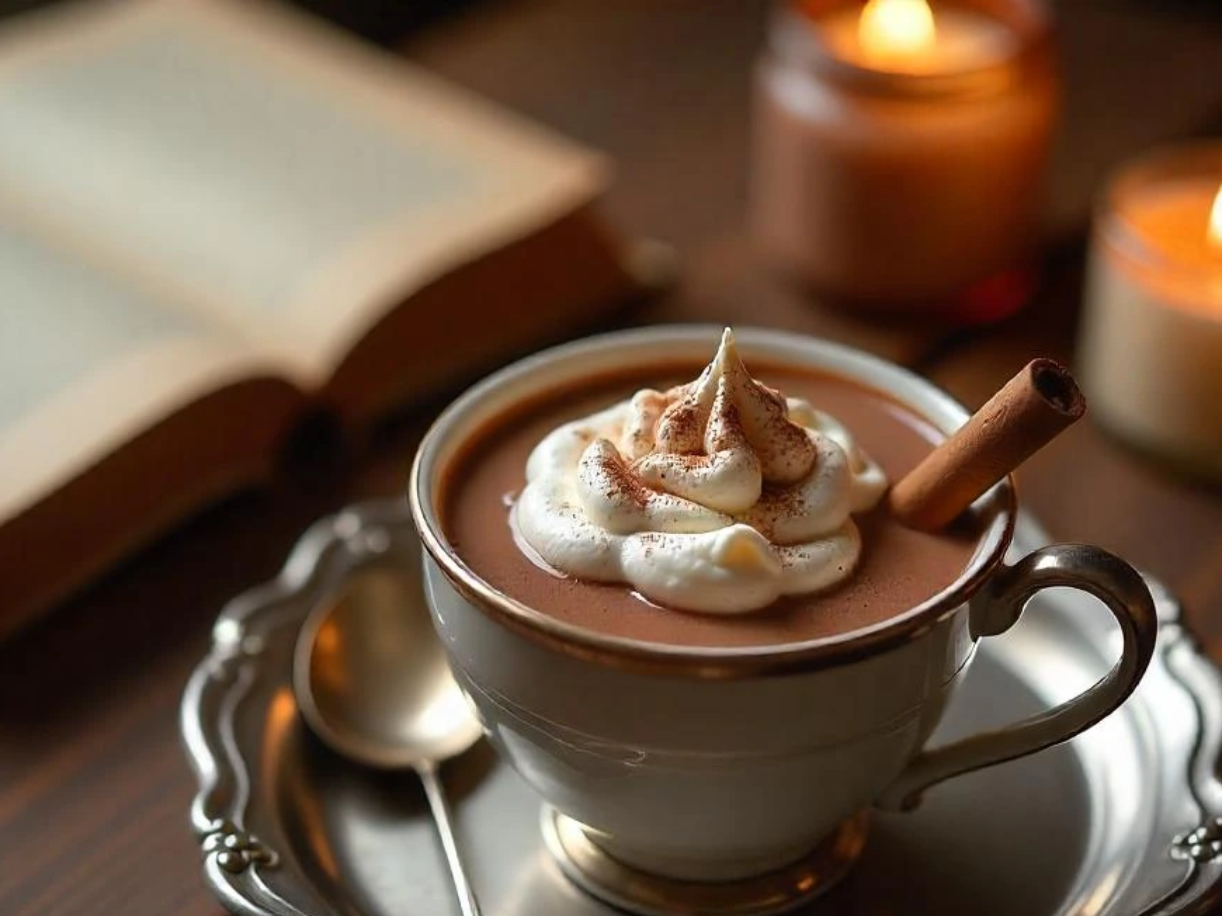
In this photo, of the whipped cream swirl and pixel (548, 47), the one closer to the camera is the whipped cream swirl.
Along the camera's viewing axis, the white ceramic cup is 430 millimeters out.
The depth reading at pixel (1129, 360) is 595 millimeters.
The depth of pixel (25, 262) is 608 millimeters.
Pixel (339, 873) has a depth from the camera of 487 millimeters.
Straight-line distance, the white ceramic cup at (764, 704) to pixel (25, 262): 251 millimeters.
